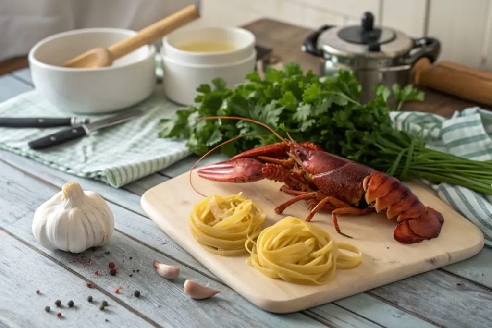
Q1. real length of the white ceramic bowl seen at (91, 81)?
(A) 0.34 metres
(B) 0.04 metres
(C) 0.17 metres
(D) 0.09 metres
A1. C

Q2. Give me the depth of the white ceramic bowl seen at (91, 81).
(A) 0.72 metres
(B) 1.21 metres
A2. B

Q3. What's the as-the-crow-flies distance from the white ceramic bowl seen at (91, 81) to the knife seen at (81, 130)?
(A) 0.10 metres
(B) 0.07 metres
A3. B

